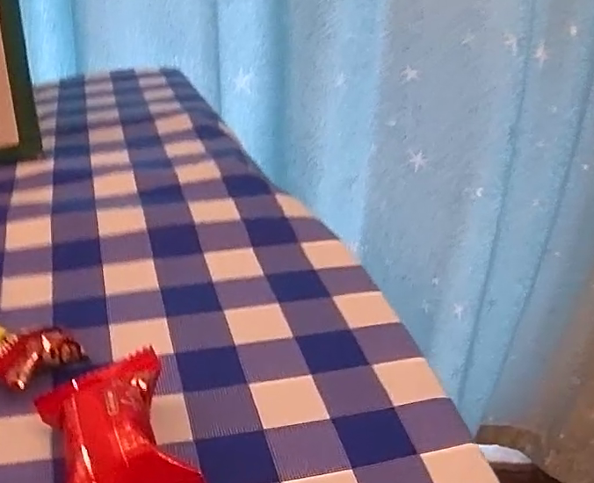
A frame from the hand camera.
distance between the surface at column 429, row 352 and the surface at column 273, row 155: 36.6 cm.
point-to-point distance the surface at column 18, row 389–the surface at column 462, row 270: 72.0 cm.
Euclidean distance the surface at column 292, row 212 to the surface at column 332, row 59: 42.2 cm.
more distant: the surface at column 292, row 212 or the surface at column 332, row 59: The surface at column 332, row 59.
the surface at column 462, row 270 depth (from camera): 88.2 cm.
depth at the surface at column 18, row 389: 24.8 cm.
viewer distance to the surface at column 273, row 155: 85.7 cm.
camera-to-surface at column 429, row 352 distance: 95.7 cm.
